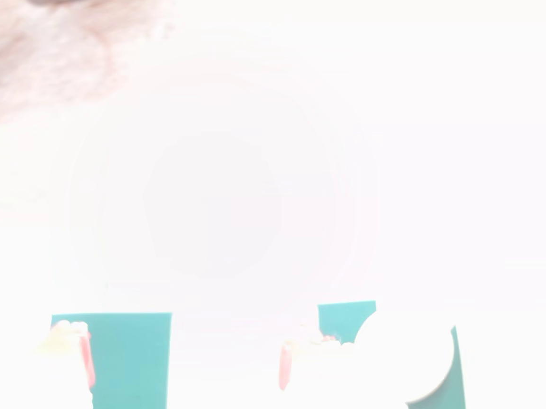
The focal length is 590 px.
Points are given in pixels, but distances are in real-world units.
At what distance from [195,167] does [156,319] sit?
0.053m

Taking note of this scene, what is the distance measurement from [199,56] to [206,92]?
21mm

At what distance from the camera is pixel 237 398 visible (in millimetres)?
141

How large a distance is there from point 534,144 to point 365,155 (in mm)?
60

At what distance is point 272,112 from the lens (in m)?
0.196

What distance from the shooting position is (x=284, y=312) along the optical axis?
15.4 cm

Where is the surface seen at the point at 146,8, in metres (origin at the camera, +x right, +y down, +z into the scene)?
(-0.054, -0.087, 0.241)

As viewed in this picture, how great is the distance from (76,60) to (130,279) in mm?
109

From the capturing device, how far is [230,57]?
8.47 inches

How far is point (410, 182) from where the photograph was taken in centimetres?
17.4

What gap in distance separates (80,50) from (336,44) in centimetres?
10.6

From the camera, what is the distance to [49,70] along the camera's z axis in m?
0.225

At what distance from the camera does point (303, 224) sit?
0.169 m

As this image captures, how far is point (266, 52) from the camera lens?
0.214 meters

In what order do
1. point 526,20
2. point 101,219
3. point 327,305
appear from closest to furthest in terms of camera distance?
point 327,305 < point 101,219 < point 526,20

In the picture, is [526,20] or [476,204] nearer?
[476,204]

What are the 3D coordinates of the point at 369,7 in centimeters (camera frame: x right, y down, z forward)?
(4.1, -8.1, 22.5)

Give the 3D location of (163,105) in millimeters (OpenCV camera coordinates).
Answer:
(-38, -35, 204)

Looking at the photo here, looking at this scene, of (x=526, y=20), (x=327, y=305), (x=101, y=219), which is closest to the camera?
(x=327, y=305)

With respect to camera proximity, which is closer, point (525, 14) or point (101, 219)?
point (101, 219)

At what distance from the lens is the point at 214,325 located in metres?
0.154

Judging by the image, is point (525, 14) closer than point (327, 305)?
No

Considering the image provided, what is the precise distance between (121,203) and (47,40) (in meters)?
0.108
